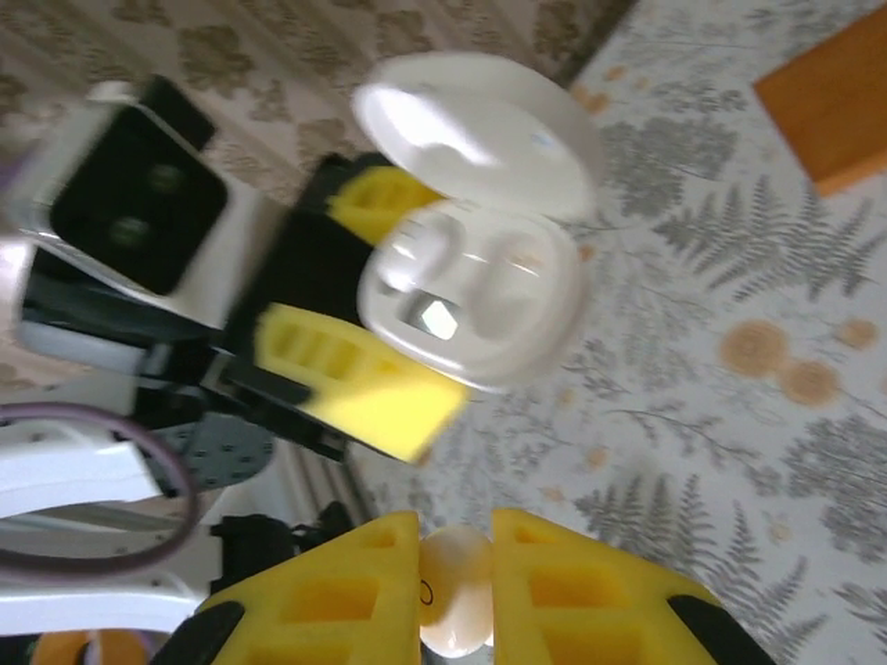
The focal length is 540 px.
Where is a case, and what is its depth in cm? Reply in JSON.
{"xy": [471, 297], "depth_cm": 11.6}
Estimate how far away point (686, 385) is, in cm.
37.7
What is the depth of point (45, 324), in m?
0.212
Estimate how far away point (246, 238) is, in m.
0.188
